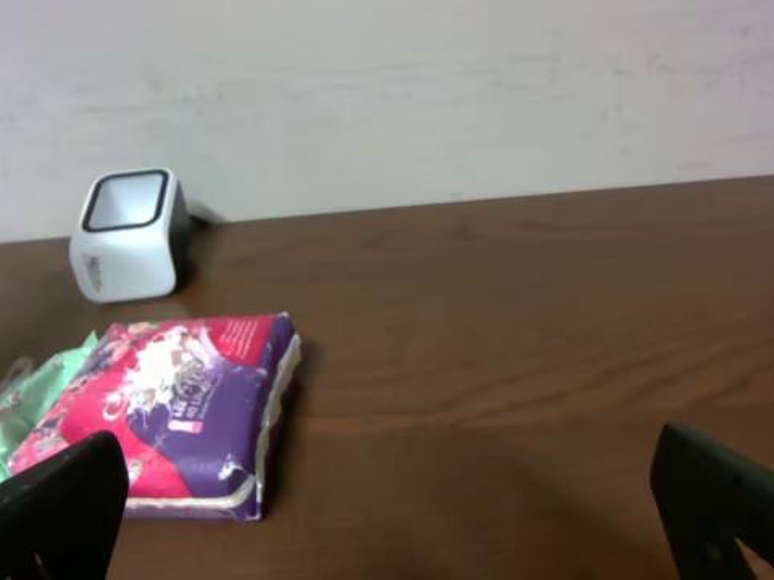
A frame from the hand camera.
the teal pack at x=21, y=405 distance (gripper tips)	28.1 centimeters
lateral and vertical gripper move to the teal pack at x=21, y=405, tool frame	left 20.1 centimeters, then down 10.9 centimeters
